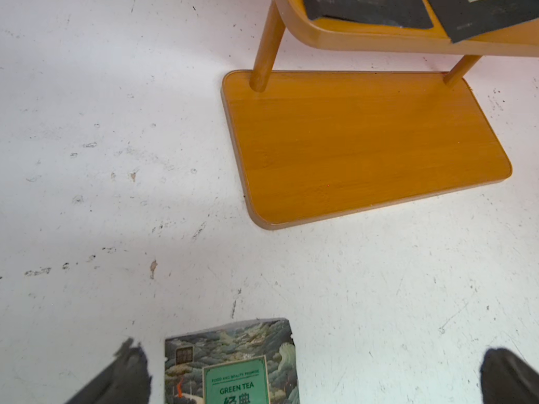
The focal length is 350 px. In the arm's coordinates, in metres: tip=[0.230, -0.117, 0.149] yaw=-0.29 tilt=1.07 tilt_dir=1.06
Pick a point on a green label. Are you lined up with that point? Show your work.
Green label: pixel (238, 402)
Going straight down, the gripper lands at: (229, 387)
Offset right in the picture ≈ 0.005 m
Offset up in the picture ≈ -0.008 m
Picture right, in the arm's axes = (cos(yaw), sin(yaw)) = (cos(-0.29), sin(-0.29)) = (0.958, -0.286)
Picture up, in the arm's axes = (-sin(yaw), cos(yaw)) = (0.286, 0.958)
Move = offset right · picture right + offset up · picture up = 0.005 · (0.958, -0.286) + (-0.008) · (0.286, 0.958) = (0.003, -0.009) m
Target = tip + move = (0.230, -0.117) + (0.003, -0.009) = (0.233, -0.126) m
Distance to move = √(0.003² + (-0.009)²) = 0.009 m
Lined up (within 0.02 m)? 0.009 < 0.02, so yes
